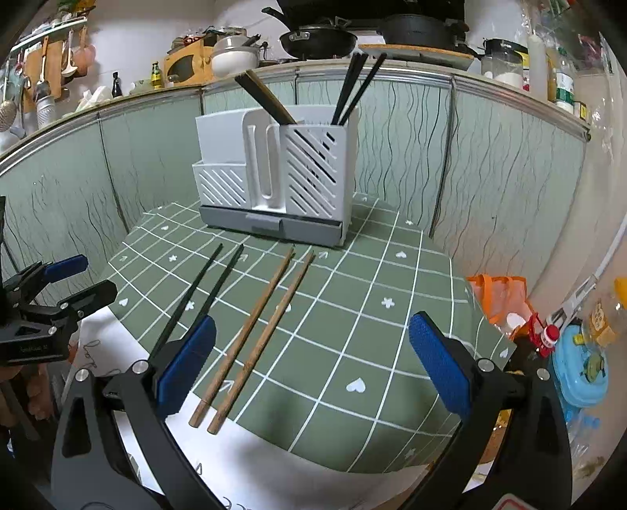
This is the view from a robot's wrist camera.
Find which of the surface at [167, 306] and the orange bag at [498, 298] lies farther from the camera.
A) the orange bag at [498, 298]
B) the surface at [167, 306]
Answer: A
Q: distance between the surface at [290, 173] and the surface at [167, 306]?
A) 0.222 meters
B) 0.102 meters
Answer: A
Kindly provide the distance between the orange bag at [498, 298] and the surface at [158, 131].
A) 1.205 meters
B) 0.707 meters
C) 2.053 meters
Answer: A
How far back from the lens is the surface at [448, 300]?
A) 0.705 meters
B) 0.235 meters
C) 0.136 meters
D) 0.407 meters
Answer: B
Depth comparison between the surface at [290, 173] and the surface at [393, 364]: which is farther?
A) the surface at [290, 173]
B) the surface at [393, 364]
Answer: A
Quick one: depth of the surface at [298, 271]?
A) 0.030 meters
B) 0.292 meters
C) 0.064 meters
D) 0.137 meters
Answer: B
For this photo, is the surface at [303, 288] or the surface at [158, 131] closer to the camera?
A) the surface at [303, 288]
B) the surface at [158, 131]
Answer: A
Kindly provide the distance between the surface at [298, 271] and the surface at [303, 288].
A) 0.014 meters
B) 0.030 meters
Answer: B
